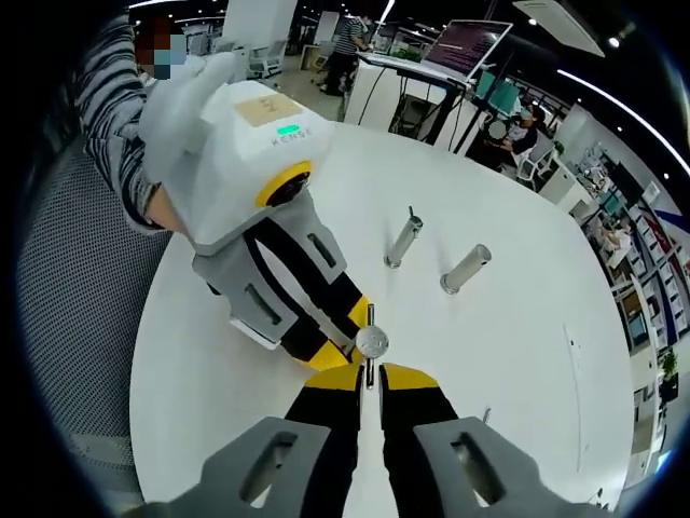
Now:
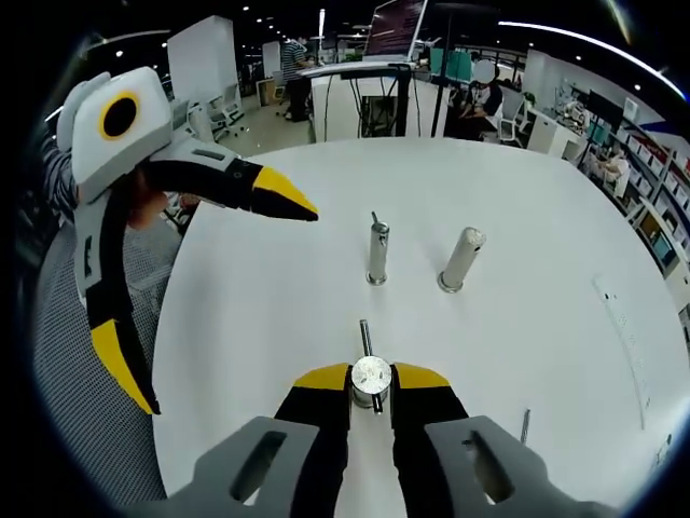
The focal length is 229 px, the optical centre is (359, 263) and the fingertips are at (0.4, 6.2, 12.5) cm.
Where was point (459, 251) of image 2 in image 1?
[467, 261]
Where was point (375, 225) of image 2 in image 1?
[413, 217]
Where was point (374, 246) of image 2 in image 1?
[404, 234]
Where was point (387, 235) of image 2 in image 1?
[419, 229]
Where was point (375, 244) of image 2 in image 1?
[406, 233]
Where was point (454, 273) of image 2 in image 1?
[456, 278]
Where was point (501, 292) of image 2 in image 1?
[488, 307]
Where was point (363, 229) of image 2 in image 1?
[394, 217]
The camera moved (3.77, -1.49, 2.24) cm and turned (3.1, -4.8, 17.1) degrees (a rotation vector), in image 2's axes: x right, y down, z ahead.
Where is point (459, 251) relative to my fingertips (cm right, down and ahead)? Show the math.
Same point in image 1: (467, 261)
Lens distortion: too large to triangulate
Estimated depth ≈ 17.3 cm
Right of the camera ≈ 8.1 cm
Down from the camera ≈ -0.9 cm
From the fingertips = (right, down, depth) − fingertips = (8.1, -0.9, 17.3) − (0.4, 6.2, 12.5) = (7.7, -7.1, 4.8) cm
Between the fingers? no
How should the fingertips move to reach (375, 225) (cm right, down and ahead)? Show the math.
Same point in image 1: (413, 217)
Lens distortion: small
Without the rotation = (413, 217) rotated by (-3.1, 4.8, -17.1) degrees = (418, 212)
Disparity in x = 418 − 375 = 43 px
Pixels from centre = 418 − 359 = 59 px
Depth = (focal length × move right − pixels from centre × move ahead) ÷ disparity = (229 × 3.77 − 59 × 2.24) ÷ 43 = (863.33 − 132.16) ÷ 43 = 731.17 ÷ 43 = 17.0 cm
Right of the camera = (x − centre x) × depth ÷ focal length = (375 − 359) × 17.0 ÷ 229 = 1.2 cm
Down from the camera = (y − centre y) × depth ÷ focal length = (225 − 263) × 17.0 ÷ 229 = -2.8 cm
From the fingertips = (right, down, depth) − fingertips = (1.2, -2.8, 17.0) − (0.4, 6.2, 12.5) = (0.8, -9.0, 4.5) cm
Between the fingers? no
